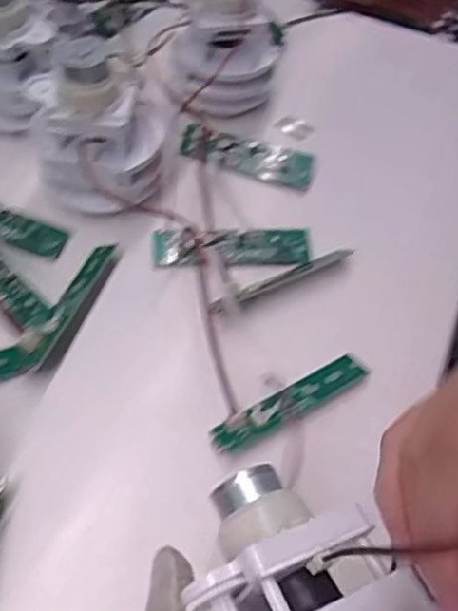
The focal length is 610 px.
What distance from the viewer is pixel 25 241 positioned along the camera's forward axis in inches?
12.97

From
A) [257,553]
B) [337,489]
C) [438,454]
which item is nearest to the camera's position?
[438,454]

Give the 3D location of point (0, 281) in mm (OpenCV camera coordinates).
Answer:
(-119, -12, 316)

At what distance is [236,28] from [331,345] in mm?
191

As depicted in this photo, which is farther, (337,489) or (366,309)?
(366,309)

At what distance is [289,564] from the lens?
17.1cm

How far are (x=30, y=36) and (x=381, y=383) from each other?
0.267 meters

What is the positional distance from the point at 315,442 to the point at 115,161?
176mm

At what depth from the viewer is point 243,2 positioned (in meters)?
0.348

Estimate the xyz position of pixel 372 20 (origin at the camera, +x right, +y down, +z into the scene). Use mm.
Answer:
(110, -218, 468)

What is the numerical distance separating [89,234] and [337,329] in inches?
5.68

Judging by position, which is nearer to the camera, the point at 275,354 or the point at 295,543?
the point at 295,543

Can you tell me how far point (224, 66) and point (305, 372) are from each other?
7.53 inches

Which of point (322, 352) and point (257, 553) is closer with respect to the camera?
point (257, 553)

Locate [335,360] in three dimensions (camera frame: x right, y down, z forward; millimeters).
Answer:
(54, 28, 310)

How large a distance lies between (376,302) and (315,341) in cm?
4.5

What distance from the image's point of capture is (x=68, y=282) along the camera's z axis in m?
0.326

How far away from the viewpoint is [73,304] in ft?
1.005

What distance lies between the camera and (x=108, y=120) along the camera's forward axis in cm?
30.4

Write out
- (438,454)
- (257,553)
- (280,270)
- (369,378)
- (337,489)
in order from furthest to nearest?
(280,270) → (369,378) → (337,489) → (257,553) → (438,454)

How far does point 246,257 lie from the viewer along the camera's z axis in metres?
0.338

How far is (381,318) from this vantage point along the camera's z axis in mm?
329

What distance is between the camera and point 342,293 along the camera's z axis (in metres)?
0.331
